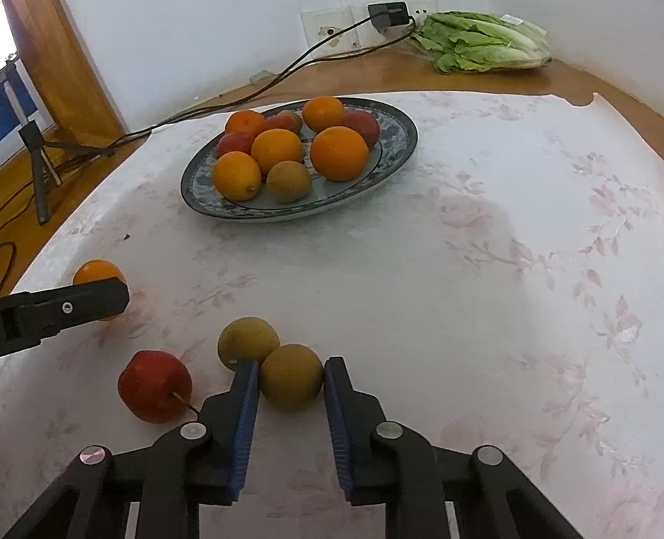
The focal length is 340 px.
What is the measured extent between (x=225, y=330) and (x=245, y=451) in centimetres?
6.5

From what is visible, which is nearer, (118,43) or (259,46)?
(118,43)

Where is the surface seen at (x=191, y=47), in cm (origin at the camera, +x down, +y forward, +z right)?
(-34.9, 40.0, -20.4)

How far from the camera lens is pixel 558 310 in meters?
0.129

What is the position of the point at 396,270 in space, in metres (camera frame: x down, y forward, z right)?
(0.000, 0.161, 0.032)

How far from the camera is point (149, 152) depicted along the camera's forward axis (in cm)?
34.6

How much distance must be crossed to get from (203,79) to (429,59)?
1.132 ft

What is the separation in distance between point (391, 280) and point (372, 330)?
2.9cm

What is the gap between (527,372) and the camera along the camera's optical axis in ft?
0.378

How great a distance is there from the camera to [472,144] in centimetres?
22.8

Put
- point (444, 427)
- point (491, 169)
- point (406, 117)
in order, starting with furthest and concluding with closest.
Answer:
point (406, 117), point (491, 169), point (444, 427)

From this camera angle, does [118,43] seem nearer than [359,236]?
No

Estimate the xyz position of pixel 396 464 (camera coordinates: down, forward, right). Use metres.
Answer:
(0.043, 0.065, 0.016)

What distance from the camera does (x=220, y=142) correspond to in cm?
23.0

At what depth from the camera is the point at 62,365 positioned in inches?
5.92

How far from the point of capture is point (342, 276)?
0.539 ft

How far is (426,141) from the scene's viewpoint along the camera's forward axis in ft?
0.782

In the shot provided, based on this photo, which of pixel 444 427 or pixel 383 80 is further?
pixel 383 80

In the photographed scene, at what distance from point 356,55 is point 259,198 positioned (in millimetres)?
427

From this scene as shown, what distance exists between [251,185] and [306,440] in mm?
150

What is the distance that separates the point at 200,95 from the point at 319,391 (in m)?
0.516

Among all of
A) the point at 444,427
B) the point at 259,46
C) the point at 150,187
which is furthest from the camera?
the point at 259,46

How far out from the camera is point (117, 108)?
1.334 feet
